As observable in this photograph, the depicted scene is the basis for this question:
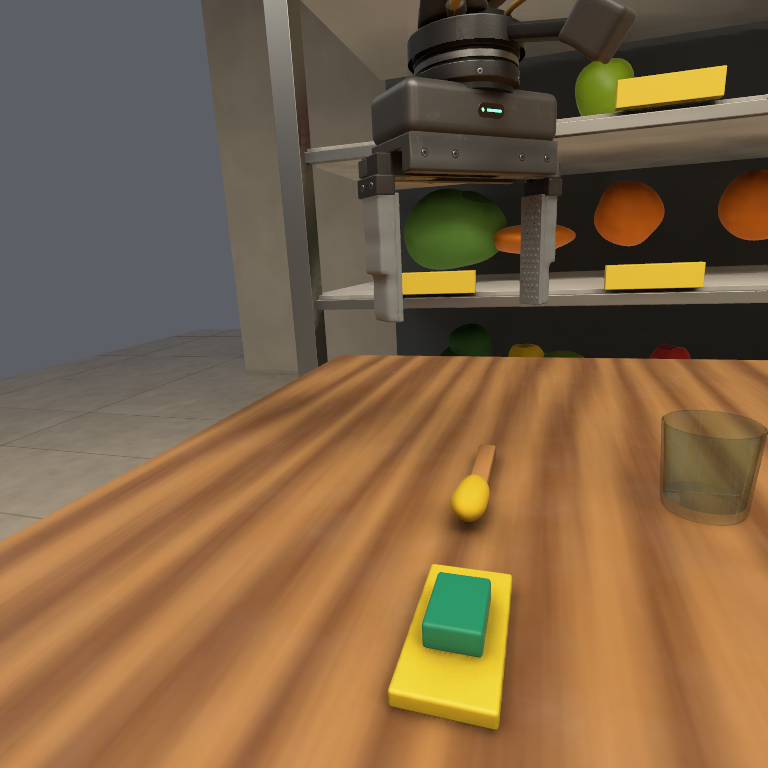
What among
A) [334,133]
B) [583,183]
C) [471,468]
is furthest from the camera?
[334,133]

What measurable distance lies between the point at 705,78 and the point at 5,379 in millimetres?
5430

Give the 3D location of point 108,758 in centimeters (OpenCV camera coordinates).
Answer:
(-11.7, 15.9, 21.5)

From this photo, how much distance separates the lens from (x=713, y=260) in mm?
2066

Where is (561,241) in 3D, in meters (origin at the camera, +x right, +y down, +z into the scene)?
(0.573, -0.460, 1.631)

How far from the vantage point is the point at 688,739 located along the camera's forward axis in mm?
211

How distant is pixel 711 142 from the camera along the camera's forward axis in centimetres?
151.5

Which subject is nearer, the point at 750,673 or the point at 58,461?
the point at 750,673

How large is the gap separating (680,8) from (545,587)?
2.088 m

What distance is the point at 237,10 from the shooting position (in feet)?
11.684

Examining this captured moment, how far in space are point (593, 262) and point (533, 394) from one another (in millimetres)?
1738

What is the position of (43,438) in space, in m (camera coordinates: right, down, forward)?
(-1.977, 0.316, 2.933)

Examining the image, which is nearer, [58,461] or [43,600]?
[43,600]

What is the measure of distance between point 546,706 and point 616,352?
7.454ft

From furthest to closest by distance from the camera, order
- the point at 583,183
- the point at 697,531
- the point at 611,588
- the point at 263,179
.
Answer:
the point at 263,179 > the point at 583,183 > the point at 697,531 > the point at 611,588

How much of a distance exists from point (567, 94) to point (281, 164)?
4.383 ft

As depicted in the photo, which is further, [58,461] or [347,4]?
[58,461]

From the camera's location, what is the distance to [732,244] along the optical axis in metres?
2.033

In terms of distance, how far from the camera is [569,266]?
2229 mm

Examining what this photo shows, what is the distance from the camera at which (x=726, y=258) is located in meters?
2.051

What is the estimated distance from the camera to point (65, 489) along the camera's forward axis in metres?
2.245

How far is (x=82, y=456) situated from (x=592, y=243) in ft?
8.832

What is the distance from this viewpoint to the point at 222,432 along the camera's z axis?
0.613 metres
